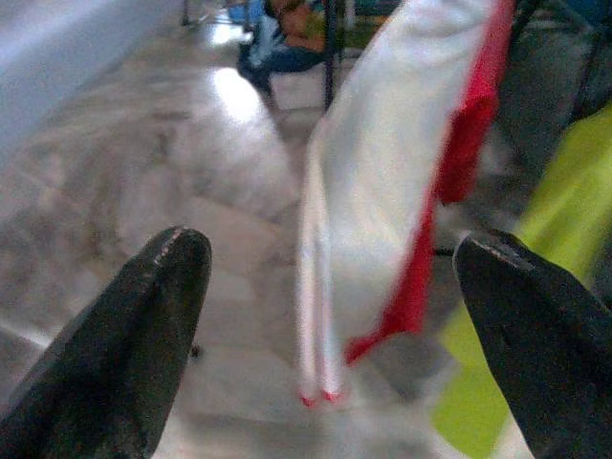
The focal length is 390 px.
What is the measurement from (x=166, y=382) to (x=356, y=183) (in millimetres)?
247

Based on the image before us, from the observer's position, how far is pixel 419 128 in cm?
34.6

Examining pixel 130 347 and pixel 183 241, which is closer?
pixel 130 347

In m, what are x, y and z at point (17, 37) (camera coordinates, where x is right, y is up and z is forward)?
(-0.190, 0.127, 0.254)

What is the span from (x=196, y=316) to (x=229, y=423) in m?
0.79

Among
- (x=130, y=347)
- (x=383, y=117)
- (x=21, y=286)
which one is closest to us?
(x=130, y=347)

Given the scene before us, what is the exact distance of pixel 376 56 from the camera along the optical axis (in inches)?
10.57

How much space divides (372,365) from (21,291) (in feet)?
2.73

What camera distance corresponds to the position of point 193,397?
805mm

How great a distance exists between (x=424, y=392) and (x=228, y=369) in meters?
0.42

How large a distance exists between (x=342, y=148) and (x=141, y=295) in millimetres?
226

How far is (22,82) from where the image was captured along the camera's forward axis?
24.6cm

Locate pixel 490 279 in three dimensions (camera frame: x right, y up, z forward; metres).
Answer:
(0.040, -0.011, 0.085)

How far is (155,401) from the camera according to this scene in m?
0.07

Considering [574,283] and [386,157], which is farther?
[386,157]

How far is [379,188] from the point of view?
33.4 cm

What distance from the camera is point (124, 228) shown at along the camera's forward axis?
106.6 cm

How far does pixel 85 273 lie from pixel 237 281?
369mm

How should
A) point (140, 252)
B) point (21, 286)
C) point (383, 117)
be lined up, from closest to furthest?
point (140, 252)
point (383, 117)
point (21, 286)

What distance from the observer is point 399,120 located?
0.32m

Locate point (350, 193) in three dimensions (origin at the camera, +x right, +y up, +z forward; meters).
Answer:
(0.033, 0.029, 0.301)

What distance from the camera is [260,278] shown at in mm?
972

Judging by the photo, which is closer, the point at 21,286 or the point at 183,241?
the point at 183,241
